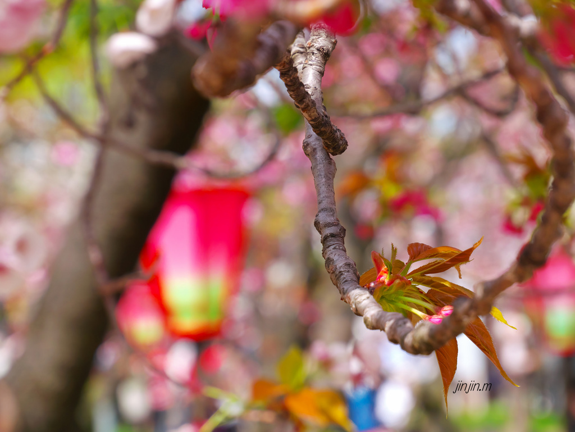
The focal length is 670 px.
From end to end, how long is the sunlit leaf located at (471, 329)? [metres] Return JSON. Answer: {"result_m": 0.065}
Quick check: how far is the sunlit leaf located at (471, 329) from the reddish brown leaf located at (447, 262)? [metres] Return JSON. Answer: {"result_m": 0.041}
